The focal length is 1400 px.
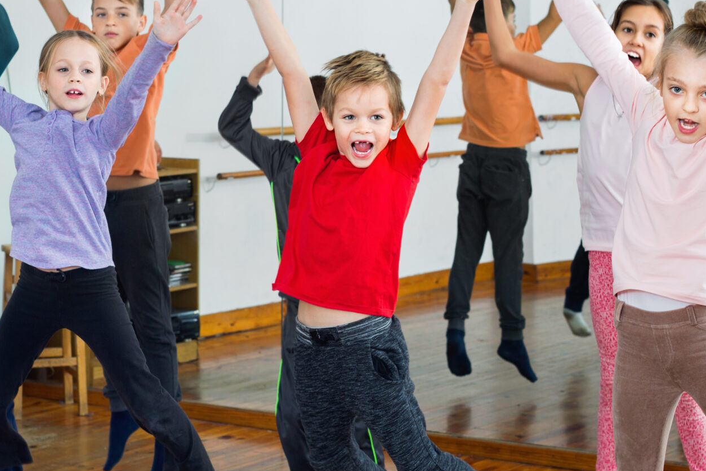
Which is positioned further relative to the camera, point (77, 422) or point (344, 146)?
point (77, 422)

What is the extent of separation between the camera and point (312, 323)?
10.8 feet

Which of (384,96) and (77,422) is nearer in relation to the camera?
(384,96)

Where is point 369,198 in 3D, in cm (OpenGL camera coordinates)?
(4, 9, -328)

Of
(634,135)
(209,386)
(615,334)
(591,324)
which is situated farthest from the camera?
(209,386)

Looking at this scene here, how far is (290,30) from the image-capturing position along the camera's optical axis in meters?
6.12

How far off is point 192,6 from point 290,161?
0.73m

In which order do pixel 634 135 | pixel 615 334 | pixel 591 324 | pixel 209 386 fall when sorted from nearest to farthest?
pixel 634 135 < pixel 615 334 < pixel 591 324 < pixel 209 386

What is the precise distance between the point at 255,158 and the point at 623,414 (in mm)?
1537

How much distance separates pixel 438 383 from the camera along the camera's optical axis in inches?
221

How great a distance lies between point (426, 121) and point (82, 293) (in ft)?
3.60

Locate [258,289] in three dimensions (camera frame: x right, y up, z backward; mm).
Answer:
(-453, -261, -6714)

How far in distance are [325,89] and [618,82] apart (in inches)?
27.1

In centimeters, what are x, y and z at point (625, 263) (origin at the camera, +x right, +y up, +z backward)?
(59, -6, -307)

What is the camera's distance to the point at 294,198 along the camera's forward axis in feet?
11.1

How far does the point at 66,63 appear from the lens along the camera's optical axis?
3844mm

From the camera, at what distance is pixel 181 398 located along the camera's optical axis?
20.1 feet

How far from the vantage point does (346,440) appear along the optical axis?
11.1 feet

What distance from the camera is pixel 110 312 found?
379 centimetres

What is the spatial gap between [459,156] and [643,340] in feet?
8.03

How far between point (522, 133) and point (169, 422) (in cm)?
202

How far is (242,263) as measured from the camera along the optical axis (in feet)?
21.8

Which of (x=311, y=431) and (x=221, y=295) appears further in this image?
(x=221, y=295)
